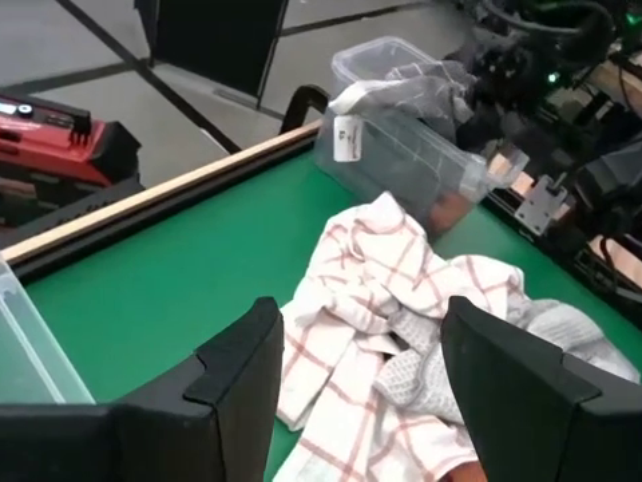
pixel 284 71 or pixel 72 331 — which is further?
pixel 284 71

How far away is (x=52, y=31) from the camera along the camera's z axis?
203.1 cm

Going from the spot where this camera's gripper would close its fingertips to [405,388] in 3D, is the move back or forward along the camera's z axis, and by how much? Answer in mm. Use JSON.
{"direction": "forward", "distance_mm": 269}

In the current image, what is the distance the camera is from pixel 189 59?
6.683 ft

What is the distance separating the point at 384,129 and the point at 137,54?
6.666ft

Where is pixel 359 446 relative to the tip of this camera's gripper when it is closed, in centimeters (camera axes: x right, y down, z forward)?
(2.2, 15.1, 24.8)

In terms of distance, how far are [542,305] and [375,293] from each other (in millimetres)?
228

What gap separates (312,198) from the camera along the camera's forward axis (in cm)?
57.3

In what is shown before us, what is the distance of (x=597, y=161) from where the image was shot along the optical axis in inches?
23.75

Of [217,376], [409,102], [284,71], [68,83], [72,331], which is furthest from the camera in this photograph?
[284,71]

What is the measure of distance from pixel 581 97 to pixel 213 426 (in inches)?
140.68

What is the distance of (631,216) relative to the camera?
0.59m

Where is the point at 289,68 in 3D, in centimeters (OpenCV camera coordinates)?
(-18.5, -101.1, 255.0)

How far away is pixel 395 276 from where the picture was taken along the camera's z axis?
1.543 ft

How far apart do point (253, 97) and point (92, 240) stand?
186.0 centimetres

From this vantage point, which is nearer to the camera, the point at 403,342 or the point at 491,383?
the point at 491,383

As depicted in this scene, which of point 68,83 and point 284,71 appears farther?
point 284,71

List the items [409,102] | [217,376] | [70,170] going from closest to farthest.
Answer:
[217,376]
[409,102]
[70,170]

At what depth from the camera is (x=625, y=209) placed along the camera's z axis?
583 millimetres

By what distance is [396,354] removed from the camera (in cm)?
42.6

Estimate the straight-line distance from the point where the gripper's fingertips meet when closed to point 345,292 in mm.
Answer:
312

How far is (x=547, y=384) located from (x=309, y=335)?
33.6 centimetres

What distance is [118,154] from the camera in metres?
1.16

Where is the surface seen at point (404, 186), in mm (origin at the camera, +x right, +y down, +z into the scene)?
(108, -70, 560)

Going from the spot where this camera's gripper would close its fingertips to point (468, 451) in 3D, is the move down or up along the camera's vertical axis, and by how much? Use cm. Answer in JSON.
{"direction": "down", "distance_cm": 14.5}

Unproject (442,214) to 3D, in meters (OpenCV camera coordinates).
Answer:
(0.155, -0.033, 0.554)
